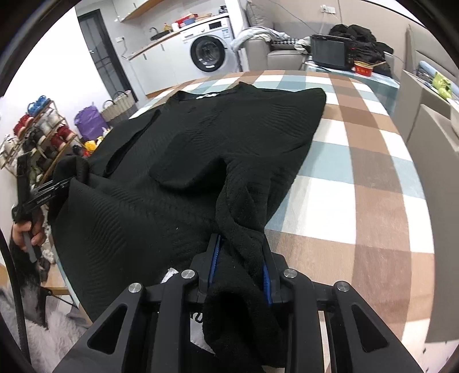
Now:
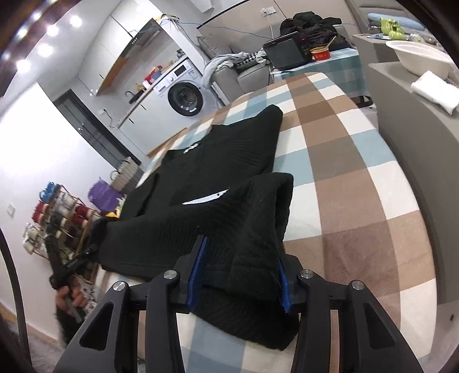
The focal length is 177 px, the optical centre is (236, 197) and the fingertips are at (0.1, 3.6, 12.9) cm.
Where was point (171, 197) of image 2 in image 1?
[173, 138]
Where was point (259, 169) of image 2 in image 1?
[298, 143]
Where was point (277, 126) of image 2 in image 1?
[319, 111]
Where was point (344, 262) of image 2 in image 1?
[369, 281]
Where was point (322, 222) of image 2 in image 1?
[357, 231]
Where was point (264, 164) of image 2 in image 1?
[303, 141]
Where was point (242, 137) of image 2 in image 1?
[281, 104]
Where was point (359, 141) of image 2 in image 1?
[399, 165]
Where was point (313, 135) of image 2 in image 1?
[355, 137]
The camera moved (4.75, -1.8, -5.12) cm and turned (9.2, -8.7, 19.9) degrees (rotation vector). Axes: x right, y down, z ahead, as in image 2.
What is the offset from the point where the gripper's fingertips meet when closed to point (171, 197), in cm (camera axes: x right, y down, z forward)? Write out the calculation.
Same point in image 1: (173, 138)
Lens distortion: too large to triangulate
Depth by eye ≈ 34.1 cm
Right of the camera ≈ -13.1 cm
Down from the camera ≈ 0.0 cm
From the fingertips = (right, down, depth) − fingertips = (-13.1, 0.0, 34.1) − (0.1, 3.6, 12.9) = (-13.2, -3.6, 21.2) cm
Between the fingers? no
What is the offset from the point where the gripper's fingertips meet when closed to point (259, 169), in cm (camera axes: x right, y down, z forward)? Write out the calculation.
Same point in image 1: (298, 143)
Lens distortion: small
With the camera's turn undone = (298, 143) rotated by (-9.2, 8.7, -19.9) degrees = (308, 148)
Shift in x = 308 − 259 = 49 px
Pixels from centre = 308 − 236 = 72 px
Depth = (focal length × move right − pixels from centre × move ahead) ÷ shift = (177 × 4.75 − 72 × (-5.12)) ÷ 49 = (840.75 − (-368.64)) ÷ 49 = 1209.39 ÷ 49 = 24.7 cm
Right of the camera = (x − centre x) × depth ÷ focal length = (259 − 236) × 24.7 ÷ 177 = 3.2 cm
Down from the camera = (y − centre y) × depth ÷ focal length = (169 − 197) × 24.7 ÷ 177 = -3.9 cm
From the fingertips = (right, down, depth) − fingertips = (3.2, -3.9, 24.7) − (0.1, 3.6, 12.9) = (3.1, -7.5, 11.8) cm
Between the fingers? no
